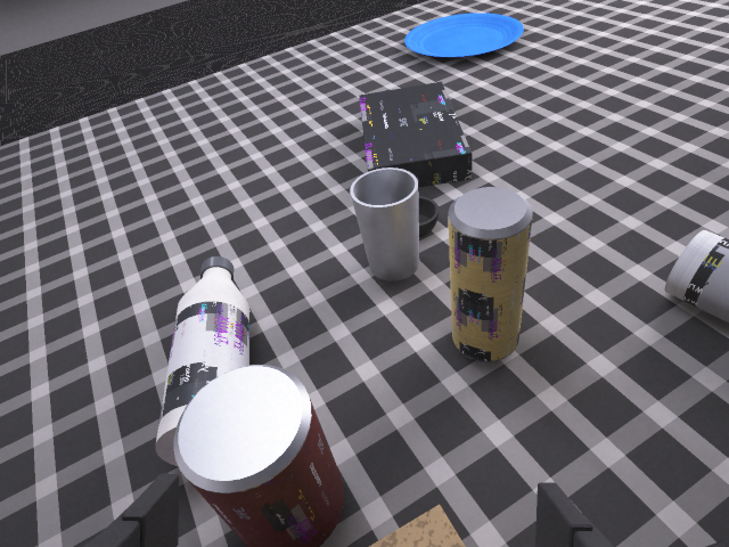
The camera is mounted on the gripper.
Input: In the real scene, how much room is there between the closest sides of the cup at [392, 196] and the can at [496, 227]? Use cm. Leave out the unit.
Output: 6.8
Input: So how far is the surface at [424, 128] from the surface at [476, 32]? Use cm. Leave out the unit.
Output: 40.3
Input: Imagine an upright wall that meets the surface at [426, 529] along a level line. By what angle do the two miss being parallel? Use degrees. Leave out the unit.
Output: 90
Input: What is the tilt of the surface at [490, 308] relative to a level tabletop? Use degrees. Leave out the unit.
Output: 90
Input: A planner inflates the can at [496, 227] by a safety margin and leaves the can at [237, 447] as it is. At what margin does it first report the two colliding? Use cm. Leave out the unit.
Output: 13.1
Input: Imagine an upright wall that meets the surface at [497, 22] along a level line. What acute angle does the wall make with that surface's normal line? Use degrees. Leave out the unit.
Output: 22
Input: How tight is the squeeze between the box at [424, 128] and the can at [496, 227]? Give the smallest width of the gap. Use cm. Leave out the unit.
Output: 20.2
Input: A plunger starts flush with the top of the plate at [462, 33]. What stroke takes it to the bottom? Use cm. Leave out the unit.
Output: 1.2
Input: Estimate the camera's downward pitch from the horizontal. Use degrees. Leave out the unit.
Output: 43
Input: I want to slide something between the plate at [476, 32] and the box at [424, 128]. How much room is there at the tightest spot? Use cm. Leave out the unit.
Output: 13.5
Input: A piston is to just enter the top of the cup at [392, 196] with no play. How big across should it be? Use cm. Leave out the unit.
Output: 5.4
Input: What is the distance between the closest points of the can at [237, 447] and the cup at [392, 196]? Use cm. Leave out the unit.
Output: 17.3
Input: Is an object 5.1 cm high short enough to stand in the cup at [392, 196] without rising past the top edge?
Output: yes
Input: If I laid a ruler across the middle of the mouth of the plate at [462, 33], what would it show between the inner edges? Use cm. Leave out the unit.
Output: 19.3
